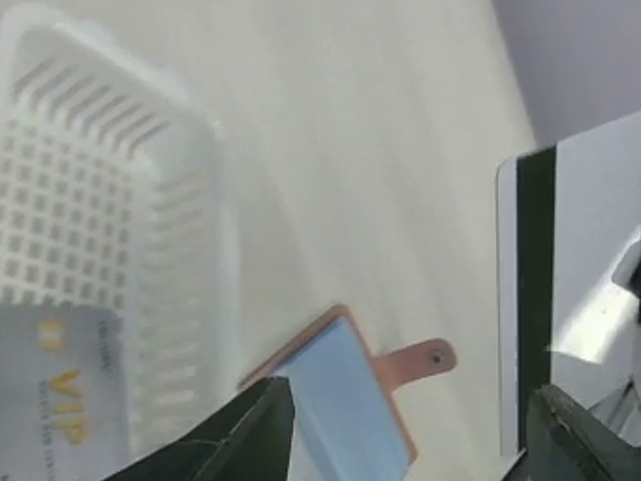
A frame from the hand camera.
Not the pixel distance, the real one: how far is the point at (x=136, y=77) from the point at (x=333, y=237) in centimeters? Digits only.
16.6
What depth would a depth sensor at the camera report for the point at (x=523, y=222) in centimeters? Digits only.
15.8
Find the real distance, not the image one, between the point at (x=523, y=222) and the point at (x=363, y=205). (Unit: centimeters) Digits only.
31.0
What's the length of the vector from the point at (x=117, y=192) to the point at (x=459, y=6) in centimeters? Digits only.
47.6
